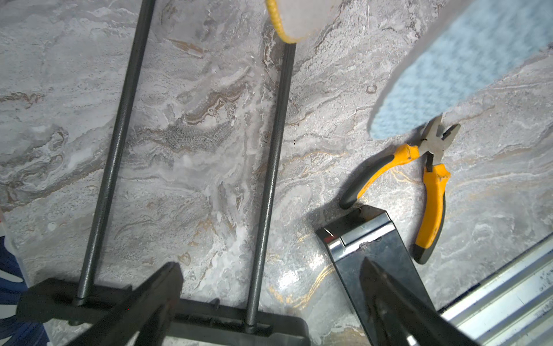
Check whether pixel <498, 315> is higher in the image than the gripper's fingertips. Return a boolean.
False.

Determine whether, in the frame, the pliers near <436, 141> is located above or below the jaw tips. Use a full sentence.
The pliers near <436, 141> appears above the jaw tips in the frame.

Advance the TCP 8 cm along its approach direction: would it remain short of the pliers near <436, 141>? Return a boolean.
True

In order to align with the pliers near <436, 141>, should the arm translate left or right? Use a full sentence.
To grasp the pliers near <436, 141>, the jaws have to slide right.

